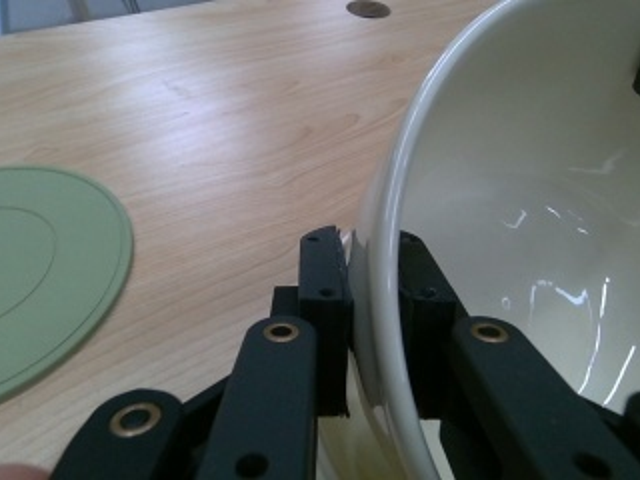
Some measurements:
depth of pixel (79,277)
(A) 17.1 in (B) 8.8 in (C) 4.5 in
B
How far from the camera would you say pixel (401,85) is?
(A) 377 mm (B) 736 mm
A
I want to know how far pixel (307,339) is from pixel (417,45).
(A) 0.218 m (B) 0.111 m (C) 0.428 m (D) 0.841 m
C
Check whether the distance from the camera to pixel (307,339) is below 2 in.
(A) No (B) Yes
A
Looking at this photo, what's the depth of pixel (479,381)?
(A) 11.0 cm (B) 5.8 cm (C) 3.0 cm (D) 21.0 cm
B
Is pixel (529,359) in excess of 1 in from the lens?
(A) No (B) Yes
B
